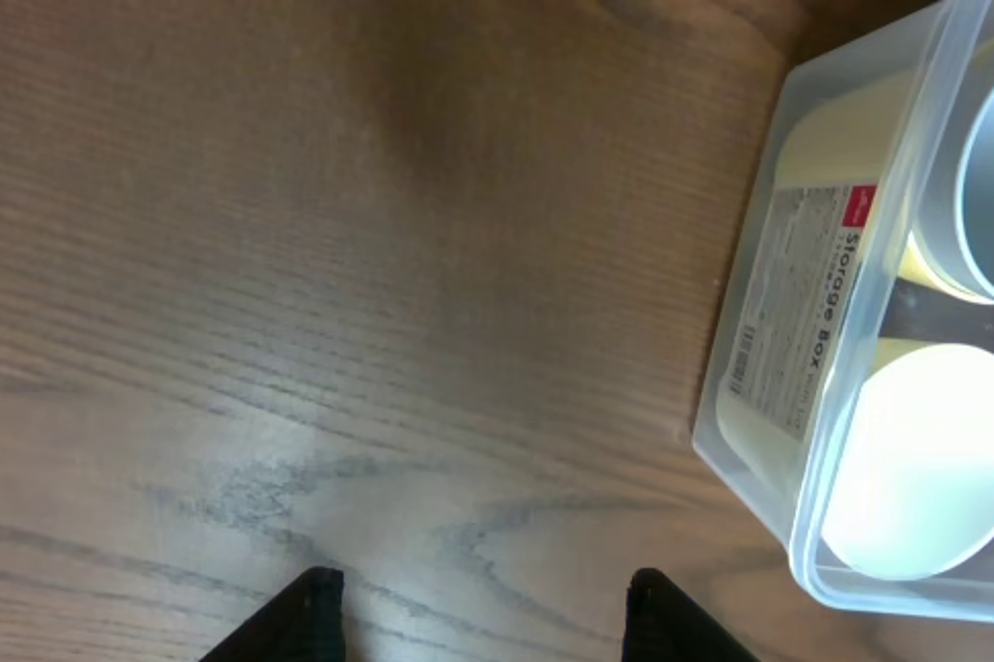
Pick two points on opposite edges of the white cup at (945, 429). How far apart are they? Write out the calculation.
Actual span ≈ 7.4 cm
Edge pixels: (905, 579), (969, 346)
Apparent span = √((969 - 905)² + (579 - 346)²) = 242 px
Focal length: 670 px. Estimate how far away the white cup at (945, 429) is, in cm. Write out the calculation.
Depth = focal length × actual span / apparent span = 670 × 7.4 / 242 = 20.5 cm
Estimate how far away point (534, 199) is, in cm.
25.6
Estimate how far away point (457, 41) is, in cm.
23.7
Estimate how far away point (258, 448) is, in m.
0.265
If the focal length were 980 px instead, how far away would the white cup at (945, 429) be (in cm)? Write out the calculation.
Depth = focal length × actual span / apparent span = 980 × 7.4 / 242 = 30.0 cm
